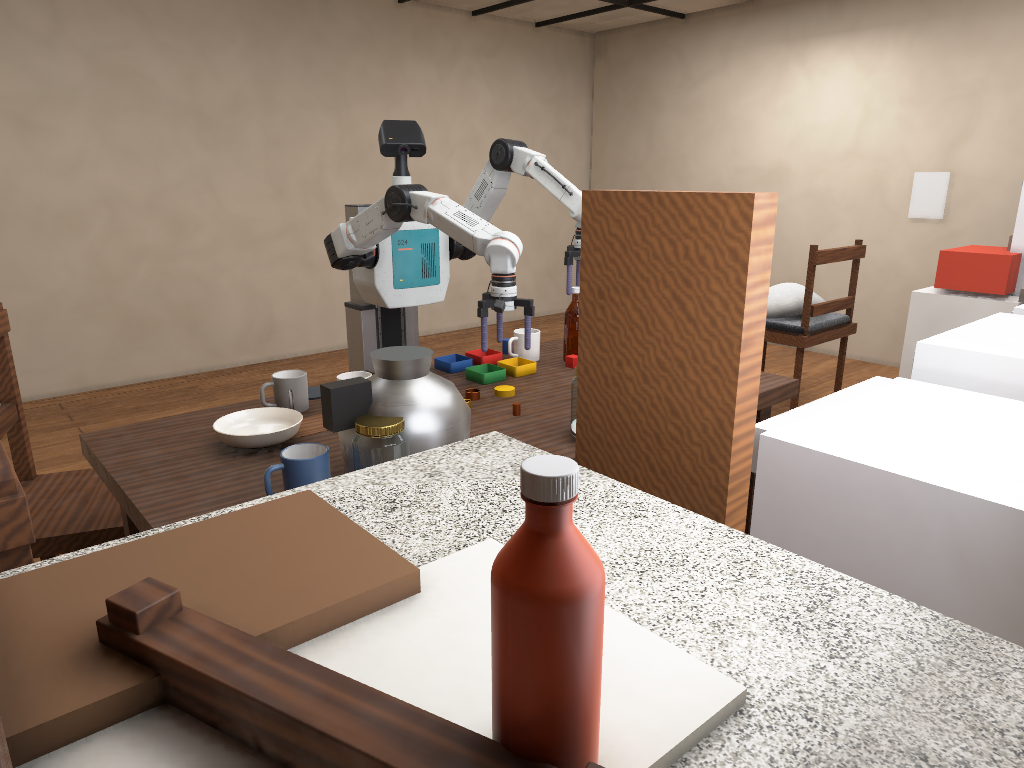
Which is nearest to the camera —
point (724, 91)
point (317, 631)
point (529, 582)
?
point (529, 582)

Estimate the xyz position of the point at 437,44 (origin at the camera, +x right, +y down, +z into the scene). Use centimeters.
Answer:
(-59.3, -270.3, 568.5)

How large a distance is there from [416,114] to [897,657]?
5.715 metres

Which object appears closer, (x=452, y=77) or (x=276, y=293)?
(x=276, y=293)

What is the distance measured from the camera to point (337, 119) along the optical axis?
528.1cm

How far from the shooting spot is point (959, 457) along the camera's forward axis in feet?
4.352

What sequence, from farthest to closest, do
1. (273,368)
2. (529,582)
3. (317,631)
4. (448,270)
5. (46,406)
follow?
(273,368), (46,406), (448,270), (317,631), (529,582)

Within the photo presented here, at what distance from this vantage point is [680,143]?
6188mm

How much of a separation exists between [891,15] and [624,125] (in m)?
2.371

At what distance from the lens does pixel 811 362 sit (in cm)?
528.8

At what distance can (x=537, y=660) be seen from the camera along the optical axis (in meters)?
0.413

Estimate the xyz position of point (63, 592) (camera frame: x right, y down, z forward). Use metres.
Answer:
(-0.406, 0.189, 0.646)

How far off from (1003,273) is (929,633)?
3283 mm

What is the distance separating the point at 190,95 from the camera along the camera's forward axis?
461.0 centimetres

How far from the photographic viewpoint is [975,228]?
182.00 inches

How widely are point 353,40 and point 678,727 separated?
18.418 feet

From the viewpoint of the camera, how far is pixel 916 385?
1.784 m

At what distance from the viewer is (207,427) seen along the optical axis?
1.696m

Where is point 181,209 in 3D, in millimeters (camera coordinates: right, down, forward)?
(-2184, -1153, 4719)

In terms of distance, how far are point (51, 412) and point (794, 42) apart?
5.604 metres

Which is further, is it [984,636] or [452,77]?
[452,77]

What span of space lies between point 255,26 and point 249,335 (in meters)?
2.090

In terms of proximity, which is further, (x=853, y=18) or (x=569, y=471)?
(x=853, y=18)
